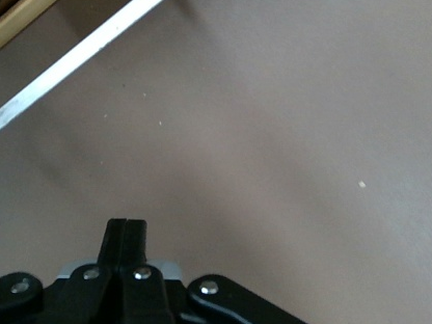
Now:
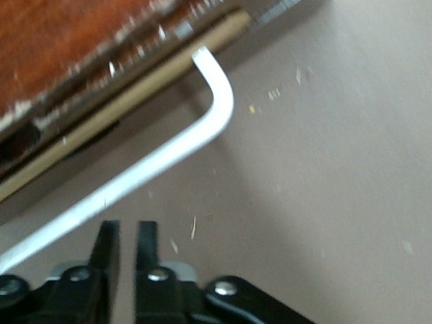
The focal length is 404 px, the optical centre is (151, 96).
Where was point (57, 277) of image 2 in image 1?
on the gripper
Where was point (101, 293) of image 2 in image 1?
on the gripper
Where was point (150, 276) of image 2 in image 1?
on the gripper
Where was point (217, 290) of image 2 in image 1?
on the gripper
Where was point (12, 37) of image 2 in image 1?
out of view
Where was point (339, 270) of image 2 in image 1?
out of view
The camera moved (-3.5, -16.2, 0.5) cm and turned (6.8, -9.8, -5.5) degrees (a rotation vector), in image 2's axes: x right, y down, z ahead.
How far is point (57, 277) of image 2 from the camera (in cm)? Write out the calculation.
Same point in image 1: it moves with the camera, so can't triangulate
Estimated depth ~ 12.2 cm
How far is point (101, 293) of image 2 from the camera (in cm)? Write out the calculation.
Same point in image 1: it moves with the camera, so can't triangulate
Estimated depth ~ 12.2 cm
